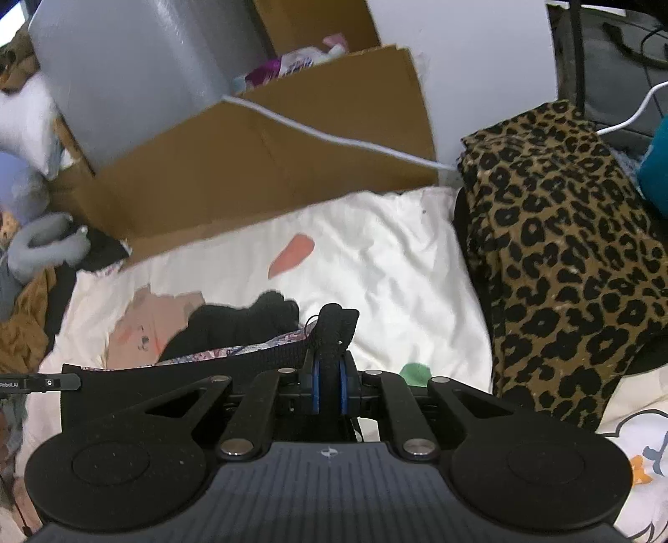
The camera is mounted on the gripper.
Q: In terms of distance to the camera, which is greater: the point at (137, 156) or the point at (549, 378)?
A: The farther one is the point at (137, 156).
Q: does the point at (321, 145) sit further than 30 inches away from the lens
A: No.
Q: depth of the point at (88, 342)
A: Close to 16.9 inches.
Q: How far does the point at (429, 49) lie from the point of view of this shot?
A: Depth: 11.2 inches.
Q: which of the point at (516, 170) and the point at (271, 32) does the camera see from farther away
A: Farther: the point at (271, 32)
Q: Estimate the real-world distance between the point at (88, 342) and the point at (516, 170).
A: I get 26.5 inches.
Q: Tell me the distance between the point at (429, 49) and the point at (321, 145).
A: Roughly 7.9 inches in a straight line.
